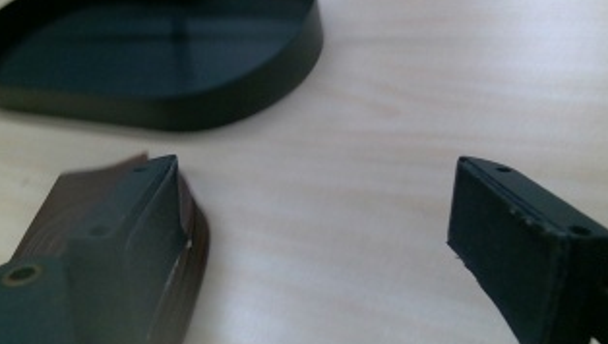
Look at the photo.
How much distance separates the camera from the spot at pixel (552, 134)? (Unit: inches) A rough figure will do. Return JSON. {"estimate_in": 8}
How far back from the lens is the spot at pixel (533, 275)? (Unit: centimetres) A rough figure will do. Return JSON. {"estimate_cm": 7}
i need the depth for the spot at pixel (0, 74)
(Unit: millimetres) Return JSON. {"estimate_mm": 330}
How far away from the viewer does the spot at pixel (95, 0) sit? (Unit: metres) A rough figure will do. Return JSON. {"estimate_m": 0.37}
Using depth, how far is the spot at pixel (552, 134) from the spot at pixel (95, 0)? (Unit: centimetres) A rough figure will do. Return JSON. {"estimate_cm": 38}
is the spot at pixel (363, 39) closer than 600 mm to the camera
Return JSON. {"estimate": true}
